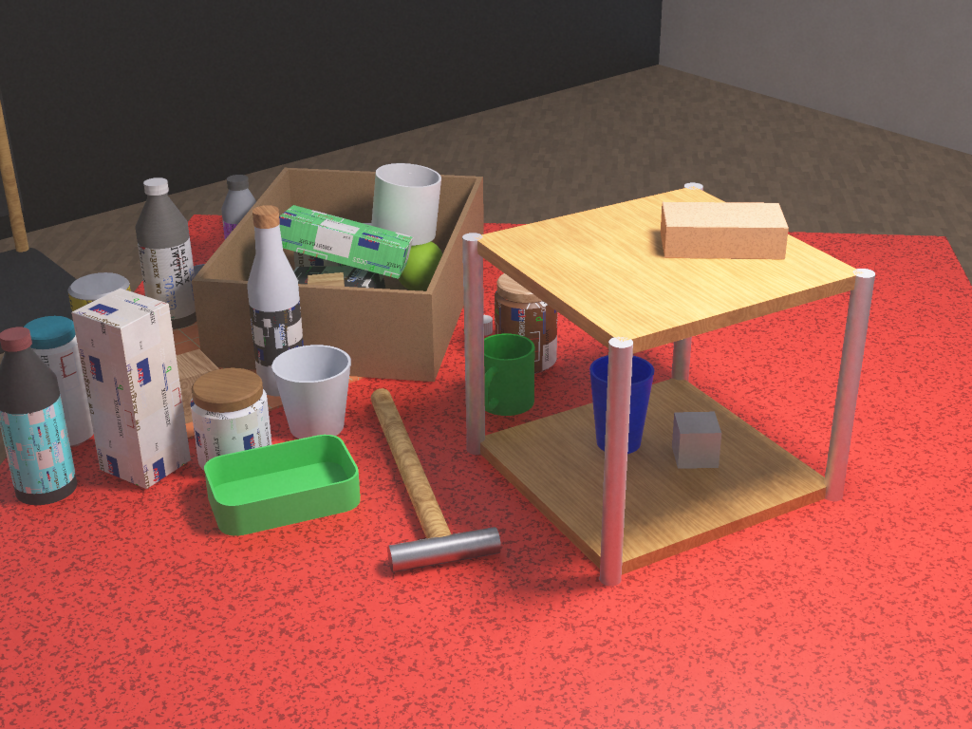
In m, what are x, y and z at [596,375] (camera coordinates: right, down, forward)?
(0.122, 0.012, 1.445)

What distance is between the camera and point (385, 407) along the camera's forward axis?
59.94 inches

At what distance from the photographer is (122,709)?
3.702 feet

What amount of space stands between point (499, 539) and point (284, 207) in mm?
815

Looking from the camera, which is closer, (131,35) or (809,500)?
(809,500)

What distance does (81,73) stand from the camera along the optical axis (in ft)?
13.439

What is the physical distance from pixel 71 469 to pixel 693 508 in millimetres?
667

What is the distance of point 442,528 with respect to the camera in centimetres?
131.4

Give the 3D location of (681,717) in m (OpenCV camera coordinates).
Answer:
(0.166, 0.301, 1.114)

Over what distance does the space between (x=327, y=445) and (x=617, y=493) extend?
0.381m

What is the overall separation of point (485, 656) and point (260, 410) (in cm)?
40.2

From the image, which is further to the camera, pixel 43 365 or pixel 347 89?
pixel 347 89

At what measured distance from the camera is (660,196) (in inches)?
57.28

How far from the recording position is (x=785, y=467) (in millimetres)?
1422

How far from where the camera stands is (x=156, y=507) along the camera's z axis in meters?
1.394

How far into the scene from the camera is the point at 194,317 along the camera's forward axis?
5.792 ft
